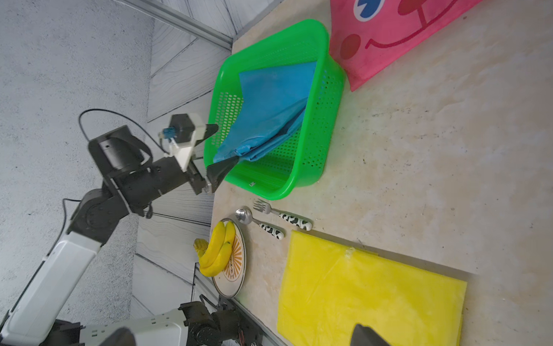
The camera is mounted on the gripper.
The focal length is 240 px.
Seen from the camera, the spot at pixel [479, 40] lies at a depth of 31.8 cm.
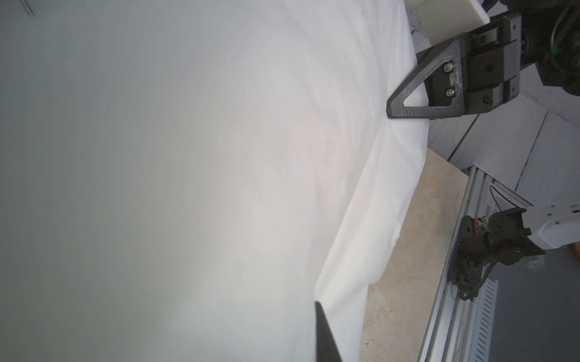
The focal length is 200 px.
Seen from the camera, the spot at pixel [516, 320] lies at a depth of 45.1 cm.
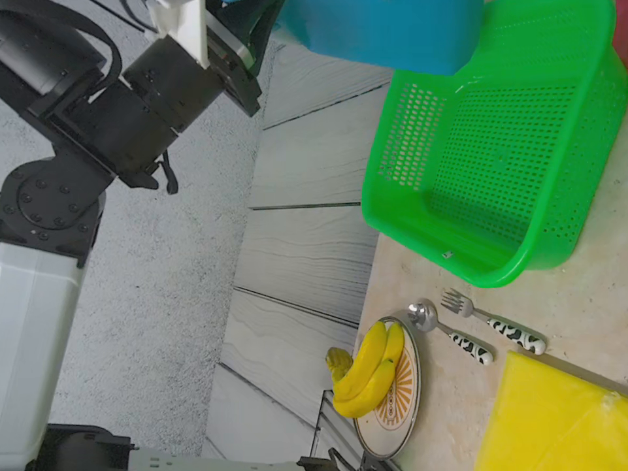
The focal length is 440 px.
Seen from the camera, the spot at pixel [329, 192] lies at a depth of 80.5 cm.
